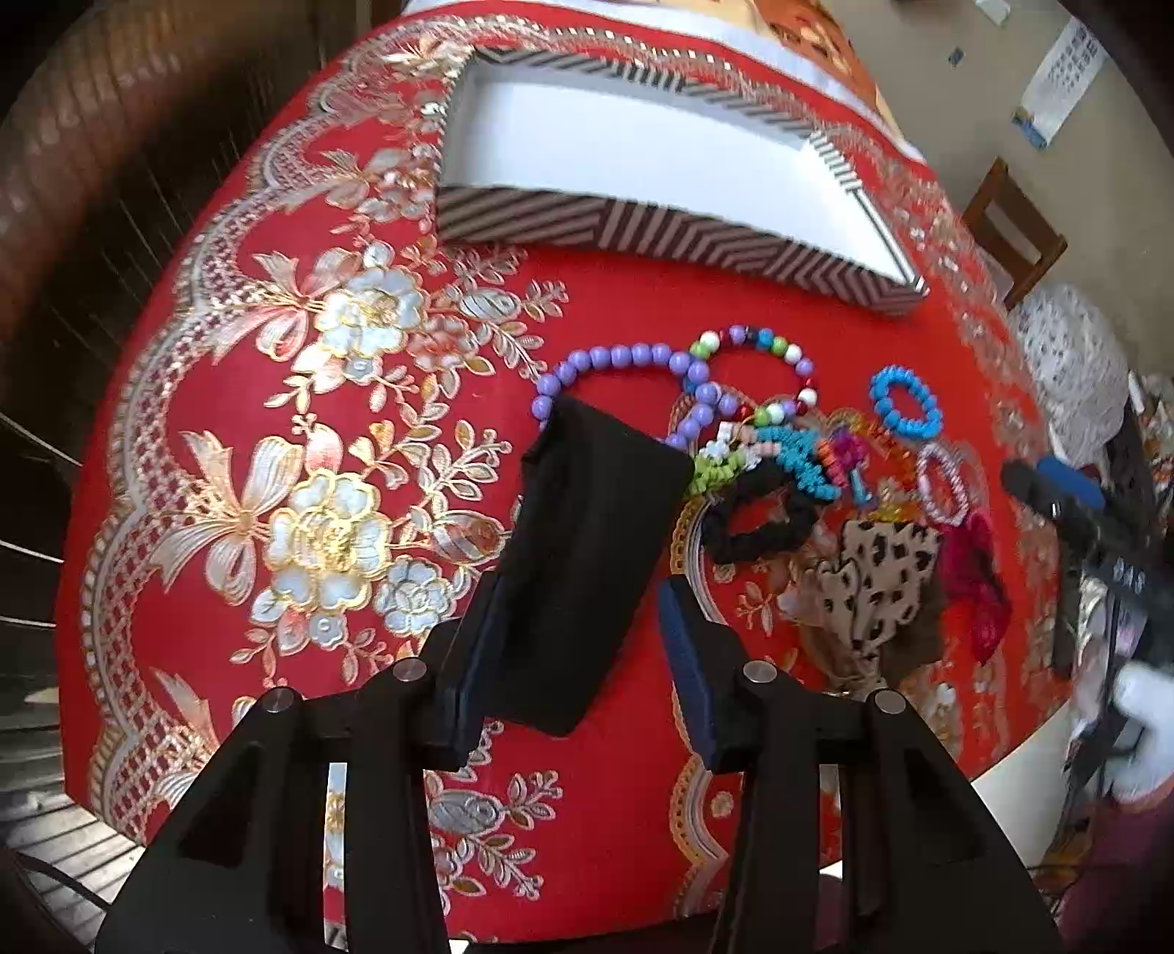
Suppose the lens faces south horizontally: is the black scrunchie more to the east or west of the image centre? West
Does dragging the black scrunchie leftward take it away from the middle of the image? No
